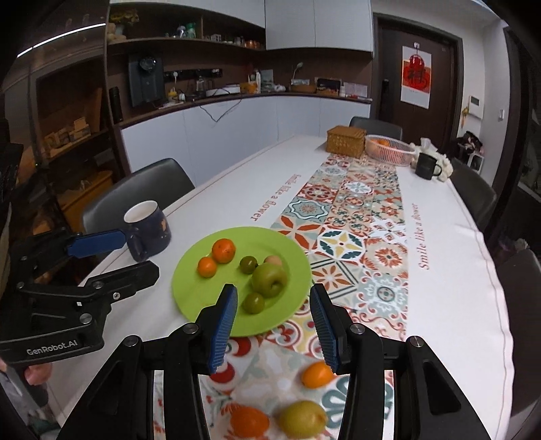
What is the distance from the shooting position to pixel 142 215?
36.7cm

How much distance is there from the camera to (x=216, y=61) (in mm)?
1366

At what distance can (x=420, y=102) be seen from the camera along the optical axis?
56.73 inches

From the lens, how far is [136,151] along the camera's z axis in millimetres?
774

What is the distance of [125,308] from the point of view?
0.271m

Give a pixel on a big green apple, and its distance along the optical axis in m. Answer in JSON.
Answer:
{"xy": [269, 279], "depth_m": 0.273}

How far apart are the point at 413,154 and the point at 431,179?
0.144 meters

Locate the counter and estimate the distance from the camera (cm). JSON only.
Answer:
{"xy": [450, 271], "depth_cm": 31.0}

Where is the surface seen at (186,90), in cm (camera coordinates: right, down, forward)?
(-67.2, -110.1, 123.7)

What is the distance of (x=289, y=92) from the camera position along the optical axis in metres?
1.782

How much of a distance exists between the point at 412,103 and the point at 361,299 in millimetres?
2303

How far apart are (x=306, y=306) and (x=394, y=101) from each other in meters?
2.322

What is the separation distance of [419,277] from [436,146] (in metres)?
2.255

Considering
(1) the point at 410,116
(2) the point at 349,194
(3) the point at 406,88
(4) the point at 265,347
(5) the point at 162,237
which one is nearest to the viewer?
(4) the point at 265,347

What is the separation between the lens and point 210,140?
1184 mm

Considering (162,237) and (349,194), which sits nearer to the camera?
(162,237)

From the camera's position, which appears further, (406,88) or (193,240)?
(406,88)

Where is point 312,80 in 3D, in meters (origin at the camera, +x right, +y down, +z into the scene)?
(0.405, -1.577, 1.701)

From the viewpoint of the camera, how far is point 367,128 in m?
1.114
